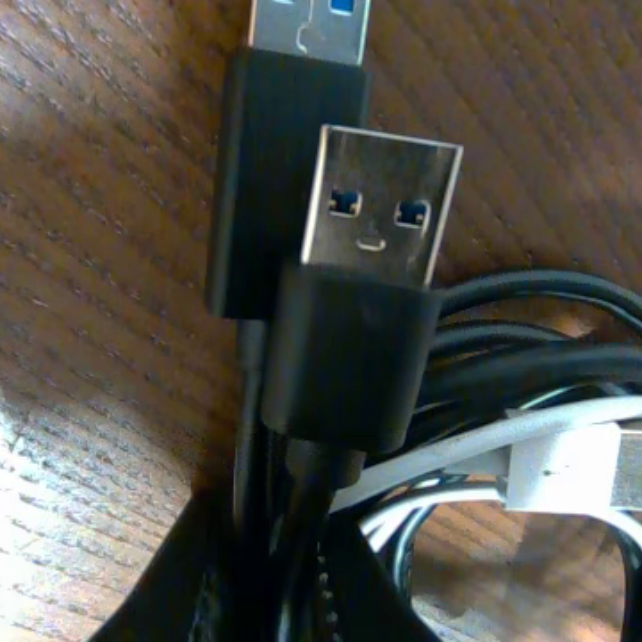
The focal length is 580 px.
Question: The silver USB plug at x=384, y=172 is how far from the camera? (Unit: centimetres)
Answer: 5 centimetres, roughly.

